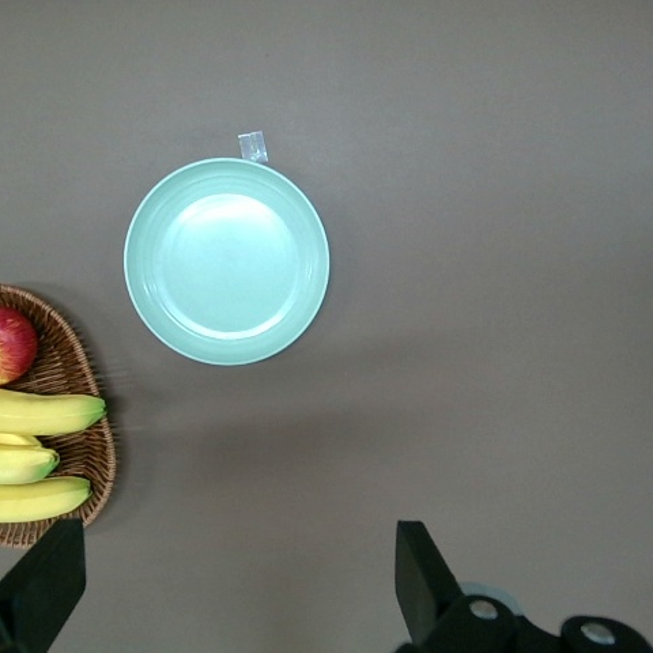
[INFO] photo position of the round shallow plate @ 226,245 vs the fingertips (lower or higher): Higher.
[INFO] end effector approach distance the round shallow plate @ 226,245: 367 mm.
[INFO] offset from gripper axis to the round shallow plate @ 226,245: Left by 38 mm, up by 116 mm.
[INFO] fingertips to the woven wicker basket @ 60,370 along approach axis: 374 mm.
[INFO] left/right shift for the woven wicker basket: Left by 210 mm.
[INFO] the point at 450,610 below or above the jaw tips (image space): Below.
